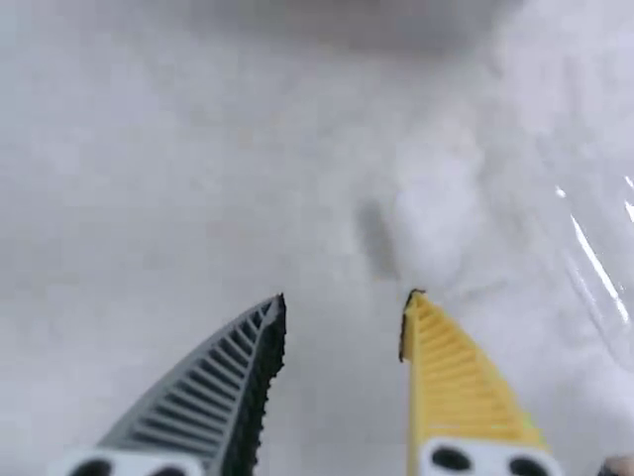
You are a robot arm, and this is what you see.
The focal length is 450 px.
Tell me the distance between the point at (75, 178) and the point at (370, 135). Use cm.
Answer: 12.1 cm
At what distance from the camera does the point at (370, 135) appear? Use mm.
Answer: 194 mm
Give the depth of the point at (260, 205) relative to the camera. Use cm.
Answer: 18.6 cm
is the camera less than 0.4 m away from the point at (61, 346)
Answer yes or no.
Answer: yes
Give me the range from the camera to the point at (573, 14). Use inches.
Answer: 8.4 in
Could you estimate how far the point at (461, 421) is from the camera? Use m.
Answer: 0.084 m
